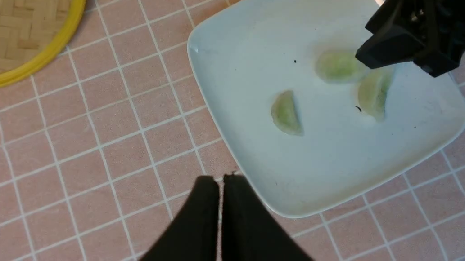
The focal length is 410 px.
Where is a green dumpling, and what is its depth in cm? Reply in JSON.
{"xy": [284, 116], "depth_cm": 42.7}
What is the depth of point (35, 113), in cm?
44.7
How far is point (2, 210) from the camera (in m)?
0.423
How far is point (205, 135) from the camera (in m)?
0.435
